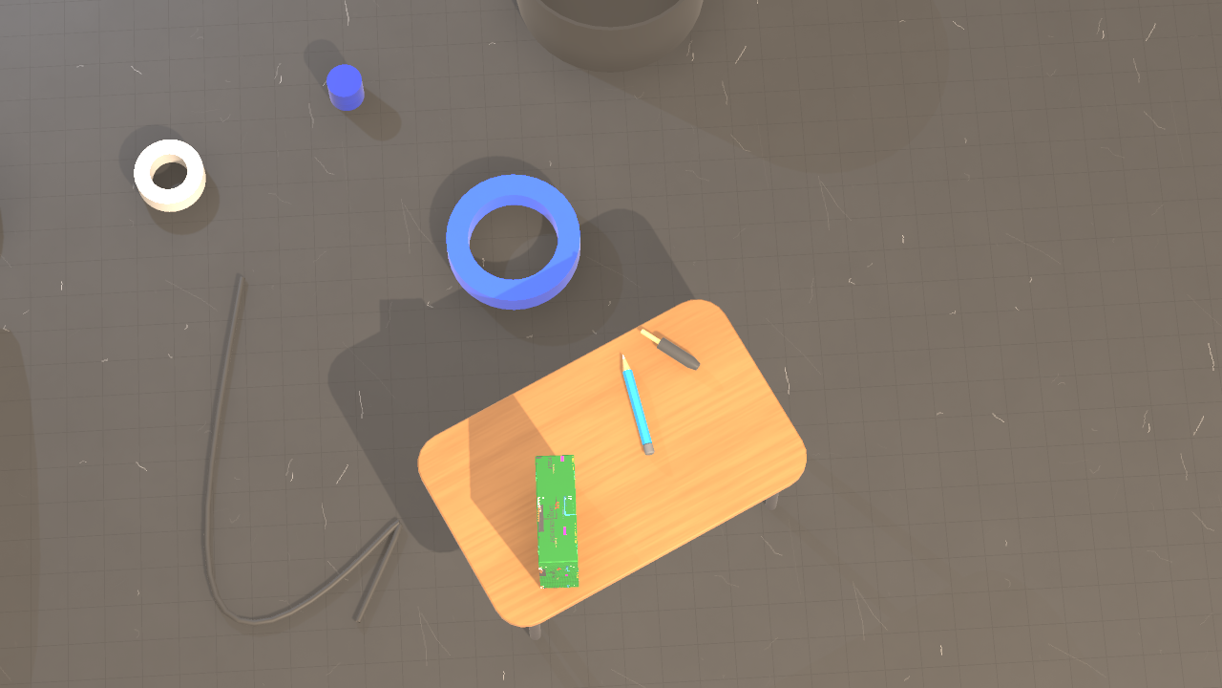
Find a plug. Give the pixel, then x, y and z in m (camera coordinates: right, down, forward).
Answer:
[673, 351], at (0.050, 0.006, 2.547)

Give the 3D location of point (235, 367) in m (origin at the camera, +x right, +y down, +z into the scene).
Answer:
(-0.314, 0.020, 2.675)

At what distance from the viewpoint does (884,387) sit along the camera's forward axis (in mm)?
2669

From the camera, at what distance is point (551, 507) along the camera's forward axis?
2.433m

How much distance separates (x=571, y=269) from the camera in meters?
2.680

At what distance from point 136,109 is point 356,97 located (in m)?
0.191

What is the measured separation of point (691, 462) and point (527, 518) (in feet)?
0.451

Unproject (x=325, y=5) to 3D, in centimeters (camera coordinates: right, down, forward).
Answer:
(-24.9, -29.4, 277.9)

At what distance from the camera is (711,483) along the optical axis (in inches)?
99.34

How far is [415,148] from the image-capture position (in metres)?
2.737

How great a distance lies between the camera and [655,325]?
2.565 meters

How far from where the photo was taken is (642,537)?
2510 millimetres

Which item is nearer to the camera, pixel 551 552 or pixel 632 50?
pixel 551 552

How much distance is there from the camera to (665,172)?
8.956 feet

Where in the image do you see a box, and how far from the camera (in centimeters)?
(557, 521), 242.9 centimeters

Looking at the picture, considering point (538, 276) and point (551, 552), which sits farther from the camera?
point (538, 276)

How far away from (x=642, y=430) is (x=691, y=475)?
0.053 m

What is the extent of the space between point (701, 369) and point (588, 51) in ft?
1.077
